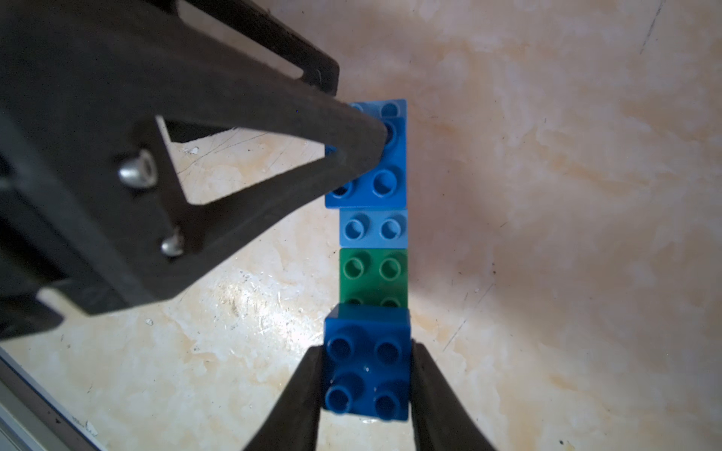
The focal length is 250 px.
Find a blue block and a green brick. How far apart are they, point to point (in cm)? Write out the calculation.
Blue block: at (367, 332), depth ≈ 8.8 cm
Green brick: at (374, 270), depth ≈ 10.6 cm
Difference across the image ≈ 1.7 cm
Depth difference = 10.6 - 8.8 = 1.8 cm
Distance = sqrt(difference across the image^2 + depth difference^2) = sqrt(1.7^2 + 1.8^2) = 2.5 cm
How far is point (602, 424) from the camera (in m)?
0.164
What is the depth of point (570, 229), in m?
0.174
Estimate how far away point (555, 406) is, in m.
0.169
